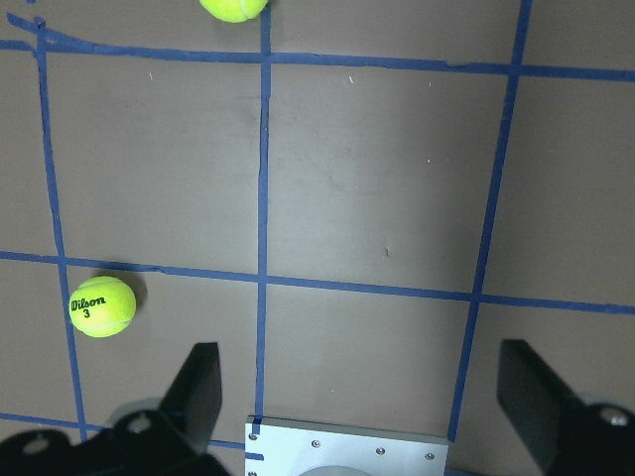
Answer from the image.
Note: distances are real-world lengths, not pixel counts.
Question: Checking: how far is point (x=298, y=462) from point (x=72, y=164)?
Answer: approximately 44.5cm

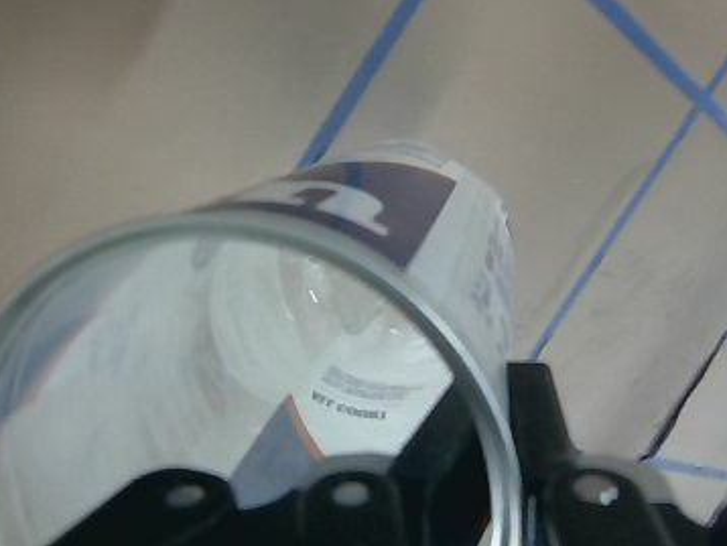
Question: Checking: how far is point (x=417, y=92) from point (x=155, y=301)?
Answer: approximately 23.9cm

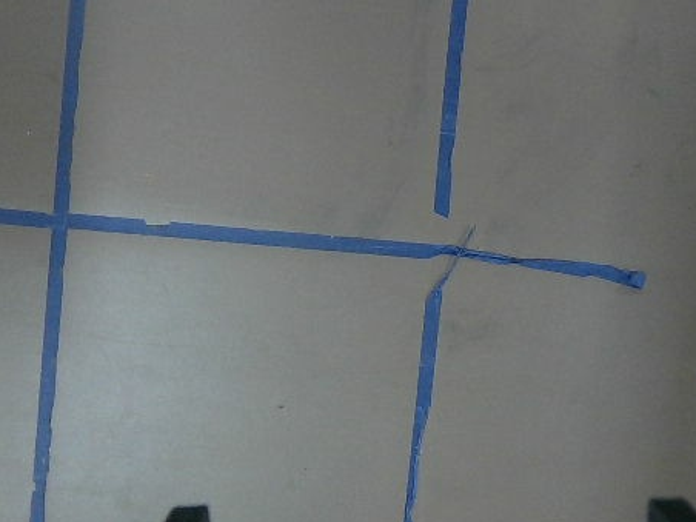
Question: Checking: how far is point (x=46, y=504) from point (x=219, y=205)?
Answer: approximately 22.7cm

